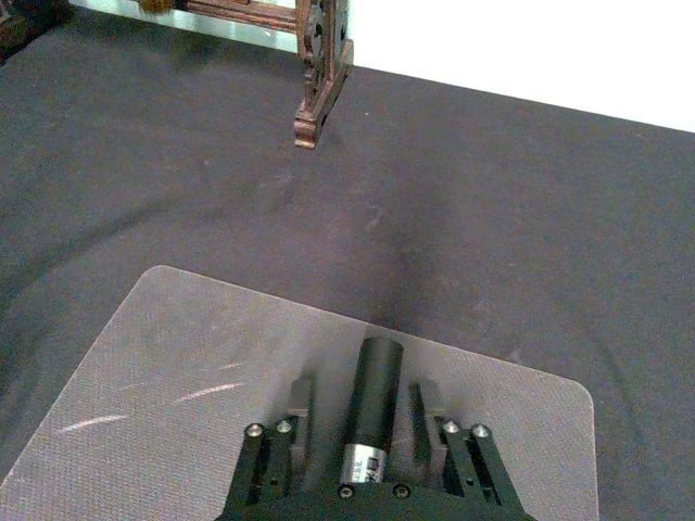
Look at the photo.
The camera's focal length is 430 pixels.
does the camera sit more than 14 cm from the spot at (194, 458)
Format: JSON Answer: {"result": true}
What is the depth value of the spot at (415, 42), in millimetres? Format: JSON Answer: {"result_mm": 303}
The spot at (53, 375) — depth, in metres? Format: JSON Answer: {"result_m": 0.197}
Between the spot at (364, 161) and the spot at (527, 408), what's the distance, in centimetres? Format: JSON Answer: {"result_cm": 17.0}
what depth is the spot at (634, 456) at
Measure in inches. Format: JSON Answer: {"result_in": 7.2}
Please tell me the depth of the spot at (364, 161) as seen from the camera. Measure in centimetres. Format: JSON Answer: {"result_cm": 27.4}
